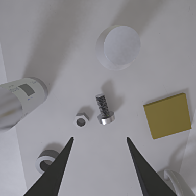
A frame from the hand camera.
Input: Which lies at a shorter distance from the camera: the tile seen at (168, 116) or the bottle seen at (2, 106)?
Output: bottle
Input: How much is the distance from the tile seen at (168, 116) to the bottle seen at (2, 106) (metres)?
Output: 0.248
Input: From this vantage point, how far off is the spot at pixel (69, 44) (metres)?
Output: 0.211
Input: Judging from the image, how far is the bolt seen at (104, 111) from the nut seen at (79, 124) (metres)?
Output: 0.058
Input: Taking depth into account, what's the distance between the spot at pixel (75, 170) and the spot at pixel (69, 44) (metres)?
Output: 0.257
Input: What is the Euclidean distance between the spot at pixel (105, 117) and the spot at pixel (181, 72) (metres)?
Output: 0.148
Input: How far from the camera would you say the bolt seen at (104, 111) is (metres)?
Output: 0.222
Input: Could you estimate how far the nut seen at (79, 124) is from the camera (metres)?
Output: 0.246
